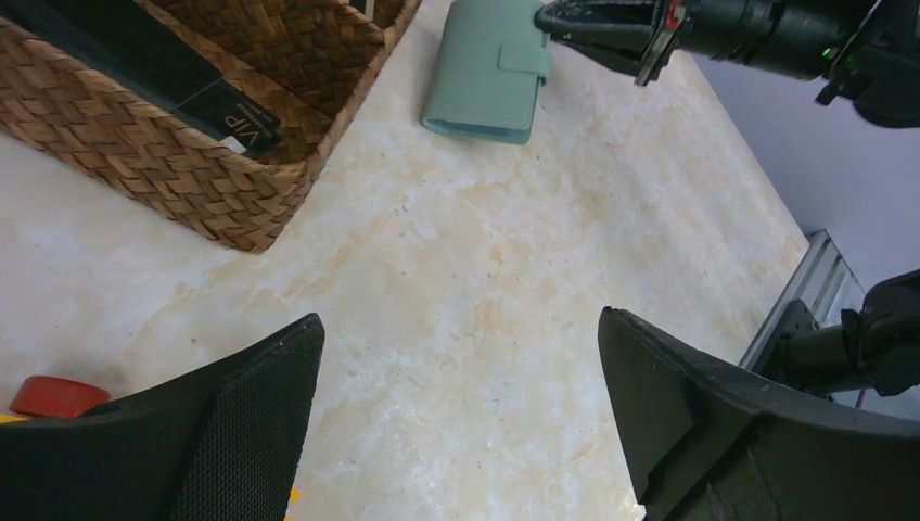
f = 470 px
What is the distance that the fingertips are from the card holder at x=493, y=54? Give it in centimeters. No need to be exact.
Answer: 24cm
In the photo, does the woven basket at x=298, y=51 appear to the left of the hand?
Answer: yes
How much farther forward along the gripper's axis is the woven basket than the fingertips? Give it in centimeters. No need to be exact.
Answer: 17cm
